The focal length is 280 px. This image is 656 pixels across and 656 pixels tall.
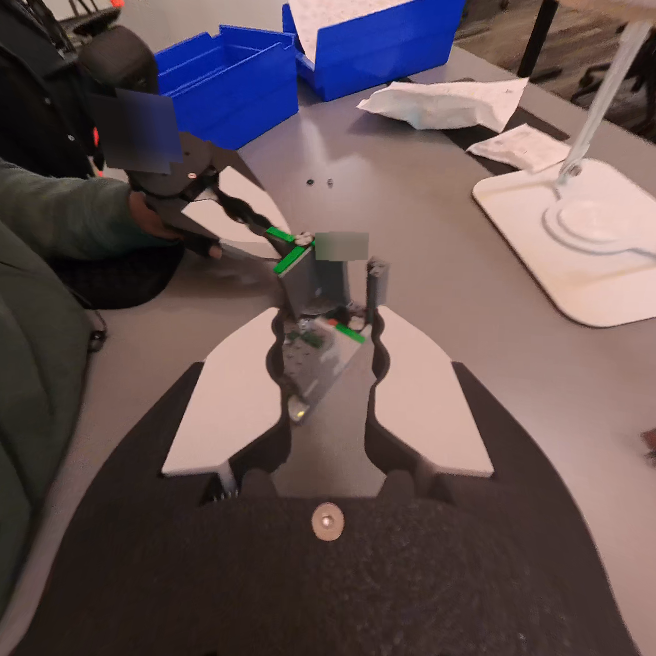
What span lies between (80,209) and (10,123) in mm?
1084

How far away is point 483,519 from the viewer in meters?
0.053

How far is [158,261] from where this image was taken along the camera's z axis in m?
0.332

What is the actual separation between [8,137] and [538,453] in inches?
60.72

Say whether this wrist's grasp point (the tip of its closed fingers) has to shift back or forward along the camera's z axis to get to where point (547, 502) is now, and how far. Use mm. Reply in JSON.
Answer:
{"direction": "back", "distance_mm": 88}

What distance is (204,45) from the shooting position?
1.725ft

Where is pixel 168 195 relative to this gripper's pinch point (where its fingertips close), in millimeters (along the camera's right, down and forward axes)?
(-138, -106, 94)

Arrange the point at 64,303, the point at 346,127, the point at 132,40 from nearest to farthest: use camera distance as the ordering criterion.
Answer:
the point at 132,40 → the point at 64,303 → the point at 346,127

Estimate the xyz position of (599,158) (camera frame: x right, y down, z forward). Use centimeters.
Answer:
(35.0, -22.0, 35.6)

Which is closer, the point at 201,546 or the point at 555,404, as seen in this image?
the point at 201,546

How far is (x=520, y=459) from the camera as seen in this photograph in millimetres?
64

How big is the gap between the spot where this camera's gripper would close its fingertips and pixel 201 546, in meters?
0.110

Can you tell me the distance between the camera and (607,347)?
232 mm

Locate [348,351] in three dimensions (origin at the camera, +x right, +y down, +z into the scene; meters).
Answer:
(0.019, 0.022, 0.255)

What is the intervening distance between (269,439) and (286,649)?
3.6cm

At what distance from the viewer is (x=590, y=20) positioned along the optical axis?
2338 millimetres

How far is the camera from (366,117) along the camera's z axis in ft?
1.592

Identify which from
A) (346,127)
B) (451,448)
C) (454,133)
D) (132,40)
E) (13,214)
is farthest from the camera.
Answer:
(346,127)

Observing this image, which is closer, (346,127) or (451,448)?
(451,448)

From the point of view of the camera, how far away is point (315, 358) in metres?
0.189

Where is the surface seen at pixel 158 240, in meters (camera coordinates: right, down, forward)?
(-0.193, -0.100, 0.314)

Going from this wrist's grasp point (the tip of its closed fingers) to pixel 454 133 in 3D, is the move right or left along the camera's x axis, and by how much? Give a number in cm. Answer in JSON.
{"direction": "right", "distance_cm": 19.6}

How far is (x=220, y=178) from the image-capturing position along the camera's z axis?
0.842ft

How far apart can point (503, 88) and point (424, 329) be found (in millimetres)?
473

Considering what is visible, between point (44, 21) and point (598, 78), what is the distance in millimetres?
4282

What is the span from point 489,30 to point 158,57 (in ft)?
11.279
